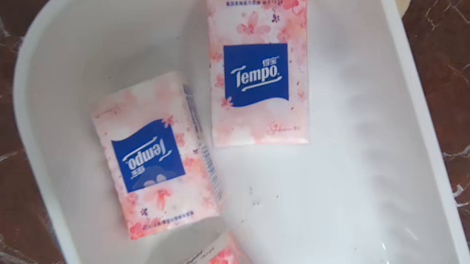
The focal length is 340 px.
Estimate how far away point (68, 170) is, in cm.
15.9
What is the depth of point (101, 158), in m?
0.187
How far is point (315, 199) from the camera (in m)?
0.208
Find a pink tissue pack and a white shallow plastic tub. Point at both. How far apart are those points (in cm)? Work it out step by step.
Pink tissue pack: at (256, 23), depth: about 17.3 cm
White shallow plastic tub: at (340, 211), depth: about 20.8 cm
Gap in the image plane: about 11.0 cm
Depth gap = 20.8 - 17.3 = 3.5 cm
Total distance = sqrt(gap in the image plane^2 + depth gap^2) = sqrt(11.0^2 + 3.5^2) = 11.5 cm
